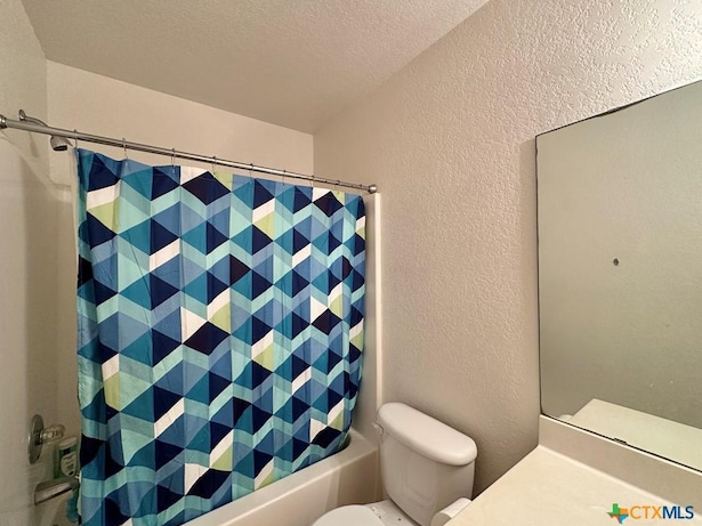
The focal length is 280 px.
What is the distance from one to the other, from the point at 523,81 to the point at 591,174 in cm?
38

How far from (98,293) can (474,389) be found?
4.39ft

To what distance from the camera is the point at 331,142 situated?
6.04 feet

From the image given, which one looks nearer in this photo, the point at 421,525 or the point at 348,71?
the point at 421,525

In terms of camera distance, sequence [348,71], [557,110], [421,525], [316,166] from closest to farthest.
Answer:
[557,110] < [421,525] < [348,71] < [316,166]

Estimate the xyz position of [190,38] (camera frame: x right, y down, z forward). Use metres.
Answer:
(-0.67, -0.93, 1.15)

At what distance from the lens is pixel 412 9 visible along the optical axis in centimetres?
104

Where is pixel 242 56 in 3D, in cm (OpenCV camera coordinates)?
(-49, -93, 126)

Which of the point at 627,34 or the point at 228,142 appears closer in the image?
the point at 627,34

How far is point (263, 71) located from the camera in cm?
136

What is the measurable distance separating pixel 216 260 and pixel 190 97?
110cm

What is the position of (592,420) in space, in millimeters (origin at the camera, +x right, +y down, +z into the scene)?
(692, 451, 815)

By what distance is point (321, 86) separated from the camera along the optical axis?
1.48 metres

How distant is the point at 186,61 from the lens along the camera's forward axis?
4.18 feet

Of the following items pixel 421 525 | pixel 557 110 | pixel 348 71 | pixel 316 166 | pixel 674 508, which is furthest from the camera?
pixel 316 166

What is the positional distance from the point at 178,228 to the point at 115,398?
0.59 meters

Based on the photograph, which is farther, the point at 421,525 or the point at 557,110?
the point at 421,525

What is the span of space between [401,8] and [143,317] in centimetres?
143

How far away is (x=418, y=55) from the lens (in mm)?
1264

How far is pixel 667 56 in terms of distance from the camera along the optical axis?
27.5 inches

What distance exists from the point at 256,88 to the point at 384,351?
5.08 ft

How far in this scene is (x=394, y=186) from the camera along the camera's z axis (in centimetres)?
140

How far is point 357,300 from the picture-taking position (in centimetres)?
149
